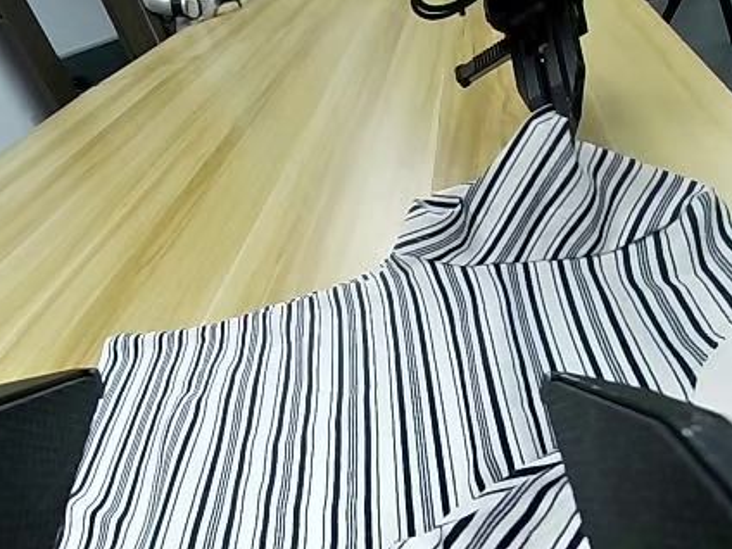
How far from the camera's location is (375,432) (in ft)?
0.856

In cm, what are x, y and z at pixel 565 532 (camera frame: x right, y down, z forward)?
(7.9, 10.1, 19.7)

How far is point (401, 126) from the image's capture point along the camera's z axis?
0.602 meters

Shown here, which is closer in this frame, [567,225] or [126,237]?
[567,225]

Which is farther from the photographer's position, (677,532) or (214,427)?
(214,427)

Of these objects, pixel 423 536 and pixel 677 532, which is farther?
pixel 423 536

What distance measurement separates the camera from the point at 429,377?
11.14 inches

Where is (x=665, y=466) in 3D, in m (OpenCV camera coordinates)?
(0.036, 0.023, 0.062)

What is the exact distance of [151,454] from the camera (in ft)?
0.928

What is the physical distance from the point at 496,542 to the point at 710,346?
0.148 metres

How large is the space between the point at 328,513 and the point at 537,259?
208 millimetres

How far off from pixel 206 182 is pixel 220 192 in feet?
0.161

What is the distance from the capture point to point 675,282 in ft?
0.984

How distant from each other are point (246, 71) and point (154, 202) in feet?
1.873

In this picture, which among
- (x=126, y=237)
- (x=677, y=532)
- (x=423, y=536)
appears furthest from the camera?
(x=126, y=237)

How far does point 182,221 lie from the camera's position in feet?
1.799

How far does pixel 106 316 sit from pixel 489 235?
311 millimetres

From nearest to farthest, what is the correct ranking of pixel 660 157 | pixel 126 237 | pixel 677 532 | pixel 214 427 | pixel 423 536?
pixel 677 532 < pixel 423 536 < pixel 214 427 < pixel 660 157 < pixel 126 237

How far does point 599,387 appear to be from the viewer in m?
0.079

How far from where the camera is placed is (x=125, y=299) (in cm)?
44.3

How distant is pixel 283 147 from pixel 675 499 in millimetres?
634

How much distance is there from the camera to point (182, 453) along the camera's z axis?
0.279 metres

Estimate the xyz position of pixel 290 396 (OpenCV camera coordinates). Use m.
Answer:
(-0.044, 0.071, 0.296)
